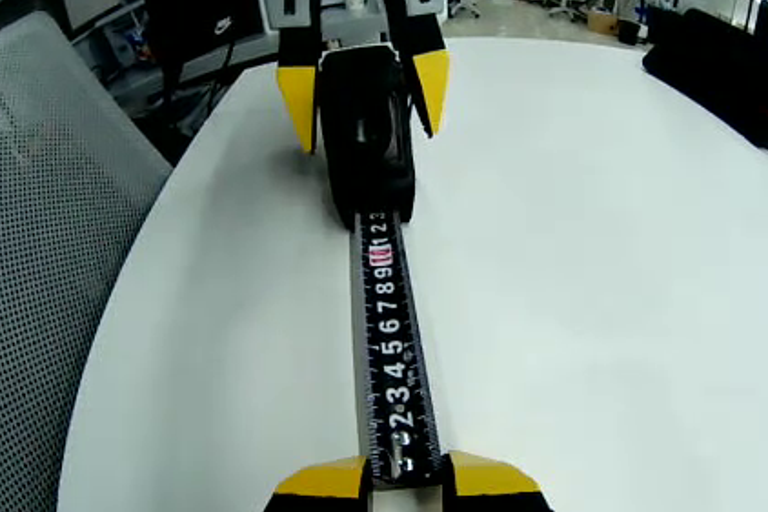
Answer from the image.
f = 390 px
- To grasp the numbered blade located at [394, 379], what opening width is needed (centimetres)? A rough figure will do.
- 2 centimetres.
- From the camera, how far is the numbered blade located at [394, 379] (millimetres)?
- 139 millimetres.
